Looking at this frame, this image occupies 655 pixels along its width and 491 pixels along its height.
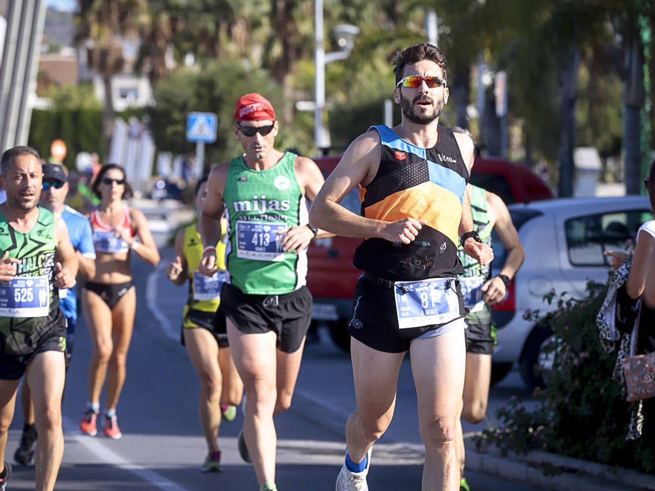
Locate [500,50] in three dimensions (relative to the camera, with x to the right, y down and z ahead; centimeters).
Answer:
(274, -309, 3630)

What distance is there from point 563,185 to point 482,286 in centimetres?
2267

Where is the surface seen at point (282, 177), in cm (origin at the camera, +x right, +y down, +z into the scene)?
(-25, -37, 1256)

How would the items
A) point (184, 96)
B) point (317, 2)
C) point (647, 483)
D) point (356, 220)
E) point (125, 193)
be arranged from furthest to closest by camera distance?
point (184, 96)
point (317, 2)
point (125, 193)
point (647, 483)
point (356, 220)

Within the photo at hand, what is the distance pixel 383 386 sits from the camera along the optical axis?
988 centimetres

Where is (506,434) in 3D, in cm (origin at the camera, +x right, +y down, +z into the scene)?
(113, 120, 1446)

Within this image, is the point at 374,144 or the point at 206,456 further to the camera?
the point at 206,456

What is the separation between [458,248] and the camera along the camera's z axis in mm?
12489

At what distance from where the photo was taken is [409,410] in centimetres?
1851

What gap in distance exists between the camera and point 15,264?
12.0 m

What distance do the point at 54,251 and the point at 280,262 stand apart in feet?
4.13

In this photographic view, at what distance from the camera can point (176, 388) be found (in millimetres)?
21116

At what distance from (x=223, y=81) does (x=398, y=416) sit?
5905 cm

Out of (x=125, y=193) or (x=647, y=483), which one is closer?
(x=647, y=483)

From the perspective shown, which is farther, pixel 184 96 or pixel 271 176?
pixel 184 96

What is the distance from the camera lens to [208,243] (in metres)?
12.9

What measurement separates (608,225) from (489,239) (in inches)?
248

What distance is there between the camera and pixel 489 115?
4967cm

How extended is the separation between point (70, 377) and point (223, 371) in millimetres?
7002

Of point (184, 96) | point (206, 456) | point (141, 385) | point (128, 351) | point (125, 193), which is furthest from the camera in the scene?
point (184, 96)

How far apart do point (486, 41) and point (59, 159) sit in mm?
21279

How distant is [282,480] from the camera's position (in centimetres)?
1405

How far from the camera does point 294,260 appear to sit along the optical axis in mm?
12556
